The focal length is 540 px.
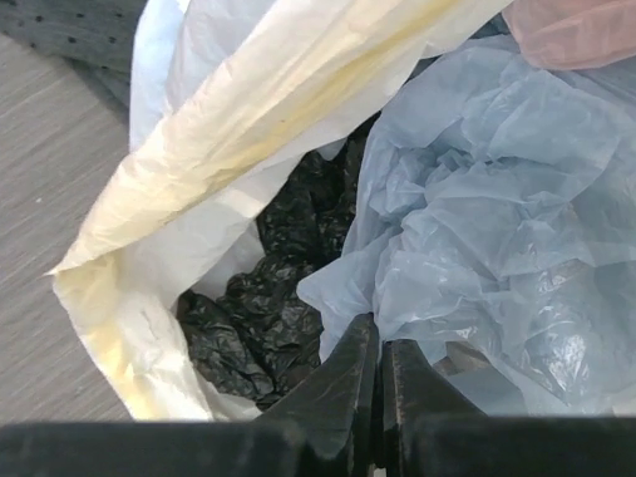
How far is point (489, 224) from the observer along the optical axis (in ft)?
0.435

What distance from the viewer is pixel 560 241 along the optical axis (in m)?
0.126

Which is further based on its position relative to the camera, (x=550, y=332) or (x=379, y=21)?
(x=550, y=332)

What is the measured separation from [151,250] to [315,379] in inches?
6.20

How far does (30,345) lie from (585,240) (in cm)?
35.6

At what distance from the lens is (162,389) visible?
1.053 feet

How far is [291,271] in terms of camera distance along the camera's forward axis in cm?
29.8

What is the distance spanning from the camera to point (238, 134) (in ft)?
0.380

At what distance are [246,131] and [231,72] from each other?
1.3 centimetres

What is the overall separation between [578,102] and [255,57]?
8.3cm

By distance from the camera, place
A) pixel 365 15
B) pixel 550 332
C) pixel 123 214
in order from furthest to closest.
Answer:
pixel 123 214
pixel 550 332
pixel 365 15

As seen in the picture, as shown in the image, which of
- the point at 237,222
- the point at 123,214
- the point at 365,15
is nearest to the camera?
the point at 365,15

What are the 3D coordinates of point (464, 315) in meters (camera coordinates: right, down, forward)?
(0.035, 0.018, 0.126)

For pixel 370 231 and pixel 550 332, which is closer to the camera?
pixel 550 332

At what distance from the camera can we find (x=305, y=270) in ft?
0.976

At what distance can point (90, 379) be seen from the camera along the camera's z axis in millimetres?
361

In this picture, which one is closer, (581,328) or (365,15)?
(365,15)

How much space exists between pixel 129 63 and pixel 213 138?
0.919 feet

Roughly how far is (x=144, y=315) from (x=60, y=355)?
0.451 ft

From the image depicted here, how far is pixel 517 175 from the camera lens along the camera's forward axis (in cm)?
13.9

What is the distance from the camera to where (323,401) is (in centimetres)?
8.8

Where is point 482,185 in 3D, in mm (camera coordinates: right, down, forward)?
(44, -14, 141)

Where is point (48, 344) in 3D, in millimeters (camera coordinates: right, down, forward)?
(-172, 69, 371)
